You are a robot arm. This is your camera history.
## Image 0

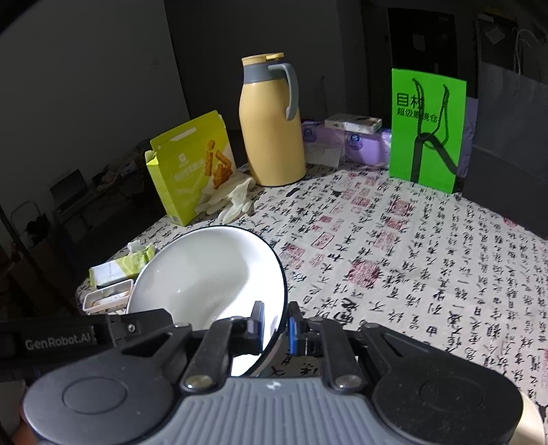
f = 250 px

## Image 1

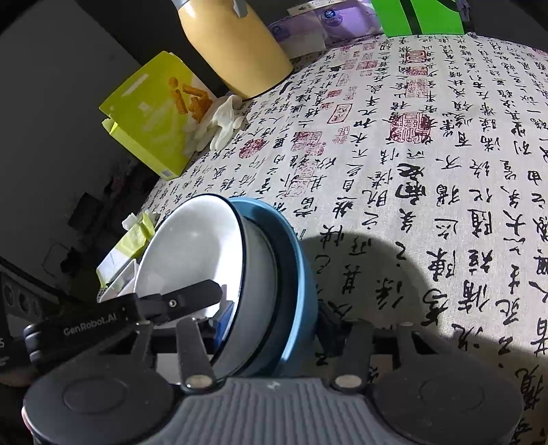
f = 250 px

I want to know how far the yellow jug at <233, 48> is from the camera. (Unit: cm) 35.8
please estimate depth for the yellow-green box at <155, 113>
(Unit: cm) 37.3
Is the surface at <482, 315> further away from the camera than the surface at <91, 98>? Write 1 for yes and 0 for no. 0
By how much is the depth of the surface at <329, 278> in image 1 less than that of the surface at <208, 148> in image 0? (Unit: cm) 35.0
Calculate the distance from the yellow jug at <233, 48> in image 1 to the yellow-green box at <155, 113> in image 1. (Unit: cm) 18.8
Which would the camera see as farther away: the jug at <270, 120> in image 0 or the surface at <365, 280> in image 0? jug at <270, 120> in image 0
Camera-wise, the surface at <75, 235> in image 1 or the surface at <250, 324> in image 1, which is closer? surface at <250, 324> in image 1
